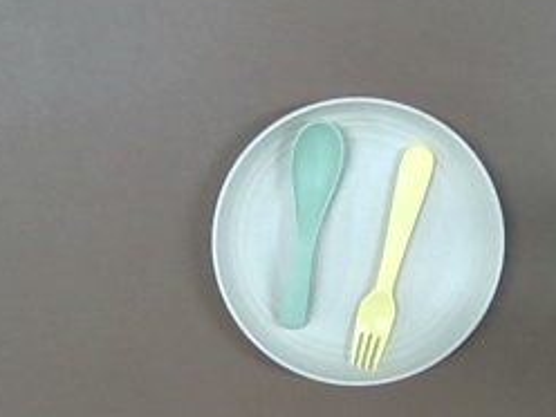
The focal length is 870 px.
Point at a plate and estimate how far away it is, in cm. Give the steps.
Location: (447, 285)
Edges: (214, 242), (503, 242)
Size in the image = 503 - 214 = 289 px
Real size ≈ 19.9 cm
Distance from the camera = focal length * real size / size in the image = 870 * 19.9 / 289 = 59.9 cm
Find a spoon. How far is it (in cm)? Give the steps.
Location: (319, 153)
Edges: (290, 328), (324, 123)
Size in the image = sqrt((324 - 290)^2 + (328 - 123)^2) = 208 px
Real size ≈ 14.7 cm
Distance from the camera = focal length * real size / size in the image = 870 * 14.7 / 208 = 61.5 cm
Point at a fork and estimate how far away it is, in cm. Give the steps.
Location: (418, 162)
Edges: (362, 367), (419, 146)
Size in the image = sqrt((419 - 362)^2 + (367 - 146)^2) = 228 px
Real size ≈ 16.1 cm
Distance from the camera = focal length * real size / size in the image = 870 * 16.1 / 228 = 61.4 cm
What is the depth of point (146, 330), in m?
0.63
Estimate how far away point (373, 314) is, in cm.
61.4
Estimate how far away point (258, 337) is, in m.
0.61
